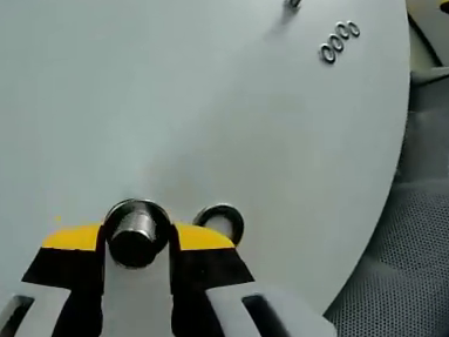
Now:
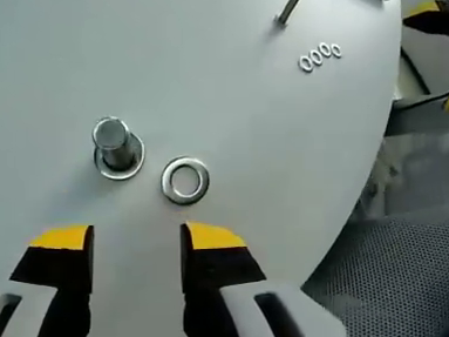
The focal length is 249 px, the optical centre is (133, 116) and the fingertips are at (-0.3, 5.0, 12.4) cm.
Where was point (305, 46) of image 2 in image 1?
[322, 30]
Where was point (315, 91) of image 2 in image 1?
[341, 84]
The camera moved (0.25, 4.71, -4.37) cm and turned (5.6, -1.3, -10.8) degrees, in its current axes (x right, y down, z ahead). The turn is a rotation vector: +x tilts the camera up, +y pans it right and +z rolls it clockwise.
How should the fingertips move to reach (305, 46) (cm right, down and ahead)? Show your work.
In image 1: (322, 30)
Lens distortion: large, but it mostly cancels out here
Without the rotation = (322, 30) rotated by (-5.6, 1.3, 10.8) degrees = (337, 92)
Parallax in y = 92 - 46 = 46 px
Pixels from centre = 92 - 116 = -24 px
Depth = (focal length * move down - pixels from centre * move ahead) / parallax = (249 * 4.71 - (-24) * (-4.37)) / 46 = (1172.79 - 104.88) / 46 = 1067.91 / 46 = 23.2 cm
Right of the camera: about 20.1 cm
Down from the camera: about -8.2 cm
From the fingertips = (right, down, depth) - fingertips = (20.1, -8.2, 23.2) - (-0.3, 5.0, 12.4) = (20.4, -13.2, 10.8) cm
Between the fingers? no
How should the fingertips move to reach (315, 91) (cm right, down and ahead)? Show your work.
In image 1: (341, 84)
Lens distortion: too large to triangulate
Estimated depth: about 20.4 cm
Right of the camera: about 18.7 cm
Down from the camera: about -2.6 cm
From the fingertips = (right, down, depth) - fingertips = (18.7, -2.6, 20.4) - (-0.3, 5.0, 12.4) = (19.0, -7.6, 8.0) cm
Between the fingers? no
